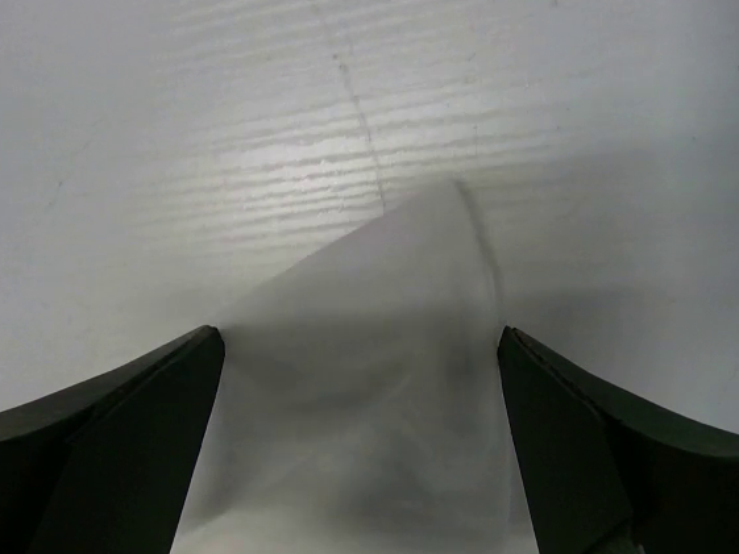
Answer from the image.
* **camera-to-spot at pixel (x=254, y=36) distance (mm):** 152
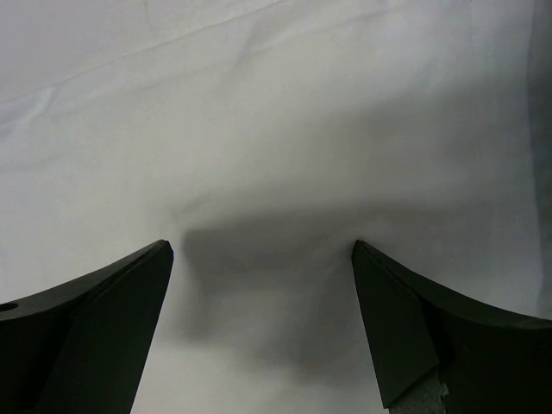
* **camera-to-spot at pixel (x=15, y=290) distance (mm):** 186
